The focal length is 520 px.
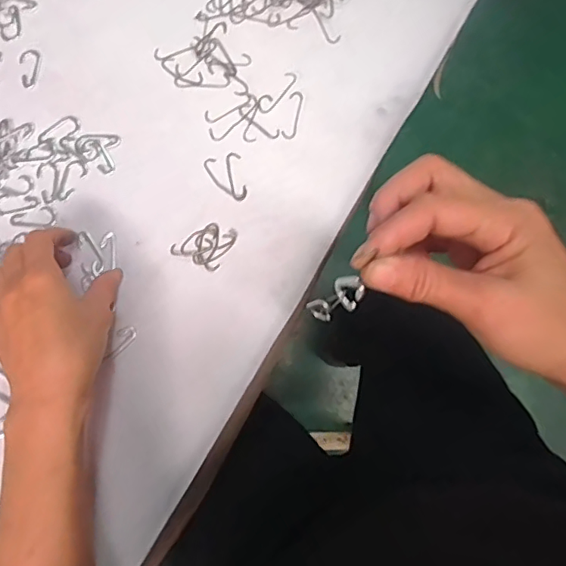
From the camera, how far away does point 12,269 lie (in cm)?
32.7

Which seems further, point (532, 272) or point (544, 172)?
point (544, 172)

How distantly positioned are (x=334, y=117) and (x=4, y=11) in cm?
30.9

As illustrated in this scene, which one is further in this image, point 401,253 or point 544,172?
point 544,172

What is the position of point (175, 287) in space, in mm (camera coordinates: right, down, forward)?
(-83, 3, 394)

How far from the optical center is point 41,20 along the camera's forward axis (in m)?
0.427

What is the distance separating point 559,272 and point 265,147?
252 millimetres

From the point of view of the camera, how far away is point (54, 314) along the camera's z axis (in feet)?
1.012

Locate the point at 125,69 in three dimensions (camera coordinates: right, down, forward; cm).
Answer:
(-13.7, -18.6, 42.6)

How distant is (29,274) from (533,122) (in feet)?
4.382

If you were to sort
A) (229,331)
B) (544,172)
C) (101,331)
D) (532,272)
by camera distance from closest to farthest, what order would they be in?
1. (532,272)
2. (101,331)
3. (229,331)
4. (544,172)

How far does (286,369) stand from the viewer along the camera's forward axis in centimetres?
119.9

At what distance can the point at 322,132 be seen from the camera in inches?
16.82

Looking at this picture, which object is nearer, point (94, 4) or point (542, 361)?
point (542, 361)

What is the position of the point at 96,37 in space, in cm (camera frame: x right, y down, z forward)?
(-16.5, -21.7, 42.9)

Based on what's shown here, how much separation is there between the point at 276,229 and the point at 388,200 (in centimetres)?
16.4

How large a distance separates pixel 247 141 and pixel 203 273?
0.117m

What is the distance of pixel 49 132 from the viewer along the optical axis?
0.409 meters

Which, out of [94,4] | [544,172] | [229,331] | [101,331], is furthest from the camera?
[544,172]

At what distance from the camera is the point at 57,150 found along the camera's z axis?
0.406 meters

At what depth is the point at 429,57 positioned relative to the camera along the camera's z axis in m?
0.442

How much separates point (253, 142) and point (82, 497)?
0.290 metres

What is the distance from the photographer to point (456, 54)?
4.732ft
